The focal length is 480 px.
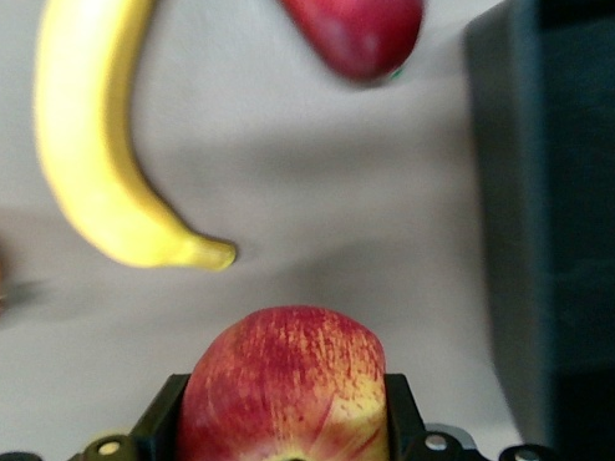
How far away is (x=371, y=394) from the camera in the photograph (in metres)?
0.14

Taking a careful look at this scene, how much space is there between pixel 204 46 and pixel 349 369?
182 mm

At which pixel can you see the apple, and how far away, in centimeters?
(285,401), 13.3 centimeters

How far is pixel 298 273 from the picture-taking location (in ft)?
0.95

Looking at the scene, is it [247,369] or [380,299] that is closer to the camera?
[247,369]

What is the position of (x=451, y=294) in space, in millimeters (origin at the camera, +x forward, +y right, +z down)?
(292, 87, 39)

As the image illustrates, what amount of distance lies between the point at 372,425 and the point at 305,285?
0.520 ft

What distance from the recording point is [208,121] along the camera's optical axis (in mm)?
260

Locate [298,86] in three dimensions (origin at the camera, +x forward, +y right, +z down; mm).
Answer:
(252, -5, -76)

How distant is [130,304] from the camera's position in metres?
0.30

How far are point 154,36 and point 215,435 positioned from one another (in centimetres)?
19.9

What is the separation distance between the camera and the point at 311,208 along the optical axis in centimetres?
27.5

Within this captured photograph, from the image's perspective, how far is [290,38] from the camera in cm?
24.3

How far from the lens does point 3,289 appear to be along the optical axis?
0.983 ft

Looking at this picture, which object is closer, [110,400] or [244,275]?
[244,275]

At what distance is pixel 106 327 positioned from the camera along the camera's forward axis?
307mm

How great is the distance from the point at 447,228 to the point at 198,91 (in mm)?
158

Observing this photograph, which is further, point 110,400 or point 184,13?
point 110,400
